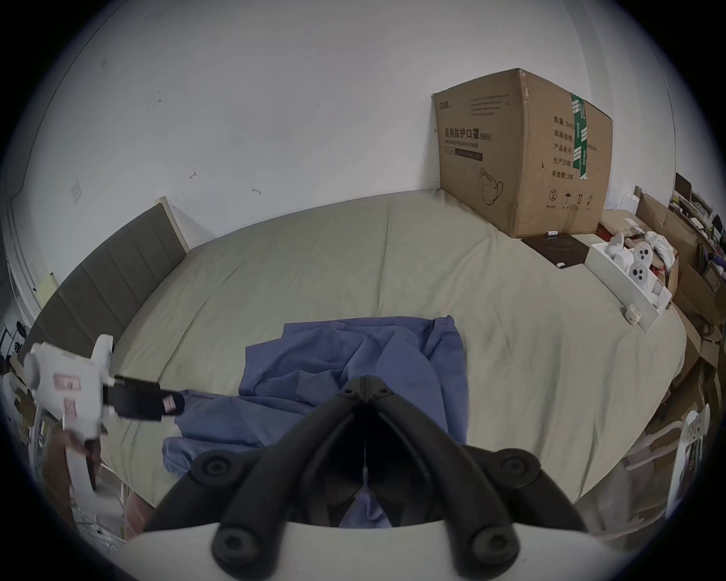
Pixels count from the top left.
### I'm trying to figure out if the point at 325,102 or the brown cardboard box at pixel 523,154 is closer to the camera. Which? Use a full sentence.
From the camera's viewpoint, the closer of the point at 325,102 and the brown cardboard box at pixel 523,154 is the brown cardboard box at pixel 523,154.

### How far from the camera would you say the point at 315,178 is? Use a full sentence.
The distance between the lens and the point at 315,178 is 36.2 inches.

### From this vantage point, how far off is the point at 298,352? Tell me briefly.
The point at 298,352 is at a depth of 13.0 inches.

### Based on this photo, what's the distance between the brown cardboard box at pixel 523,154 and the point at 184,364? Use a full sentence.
The segment joining the brown cardboard box at pixel 523,154 and the point at 184,364 has a length of 37.4 inches.

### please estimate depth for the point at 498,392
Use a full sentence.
From where the picture was taken, the point at 498,392 is about 9.1 inches away.

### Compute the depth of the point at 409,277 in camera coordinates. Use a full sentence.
From where the picture was taken, the point at 409,277 is about 17.7 inches away.

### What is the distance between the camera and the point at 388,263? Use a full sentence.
From the viewpoint of this photo, the point at 388,263 is 19.6 inches away.

